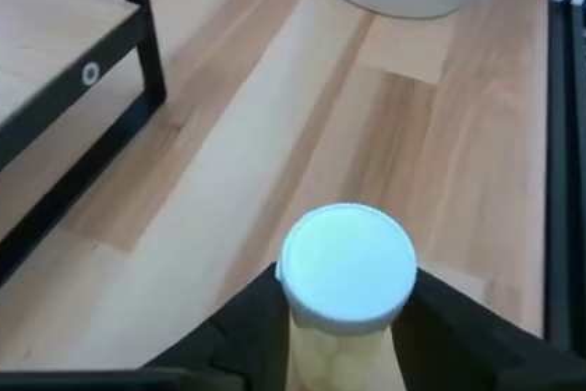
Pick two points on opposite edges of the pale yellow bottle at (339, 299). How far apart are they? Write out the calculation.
True span: about 2.4 cm
Edge pixels: (275, 272), (392, 323)
Apparent span = sqrt((392 - 275)^2 + (323 - 272)^2) = 128 px
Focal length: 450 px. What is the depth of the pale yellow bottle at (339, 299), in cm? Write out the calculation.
Distance = focal length * true span / apparent span = 450 * 2.4 / 128 = 8.4 cm
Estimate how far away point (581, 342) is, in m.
0.15
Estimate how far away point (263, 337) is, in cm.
6.9
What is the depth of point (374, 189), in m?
0.18
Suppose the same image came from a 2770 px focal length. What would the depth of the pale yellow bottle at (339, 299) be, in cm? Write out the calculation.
Distance = focal length * true span / apparent span = 2770 * 2.4 / 128 = 51.9 cm
